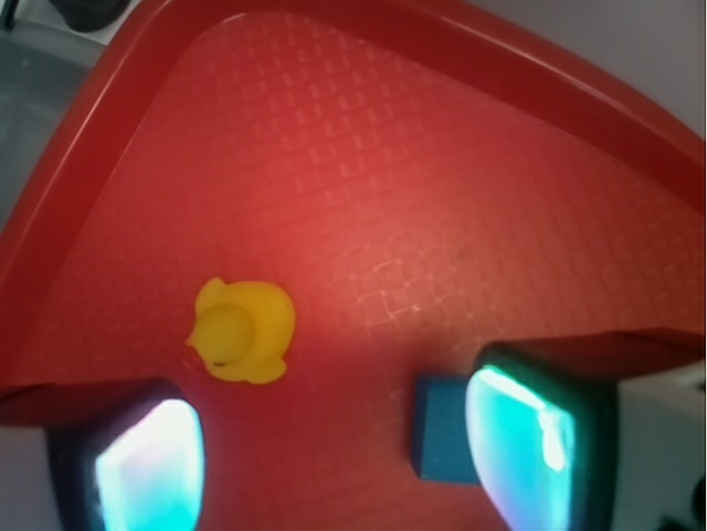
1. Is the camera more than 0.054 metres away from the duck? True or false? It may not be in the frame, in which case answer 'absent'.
true
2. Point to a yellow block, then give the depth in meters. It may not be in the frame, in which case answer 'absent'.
absent
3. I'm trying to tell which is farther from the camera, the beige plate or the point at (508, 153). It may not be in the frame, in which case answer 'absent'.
absent
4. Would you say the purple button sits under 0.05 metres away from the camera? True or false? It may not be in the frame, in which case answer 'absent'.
absent
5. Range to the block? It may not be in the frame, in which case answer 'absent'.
I'd say 0.106 metres.
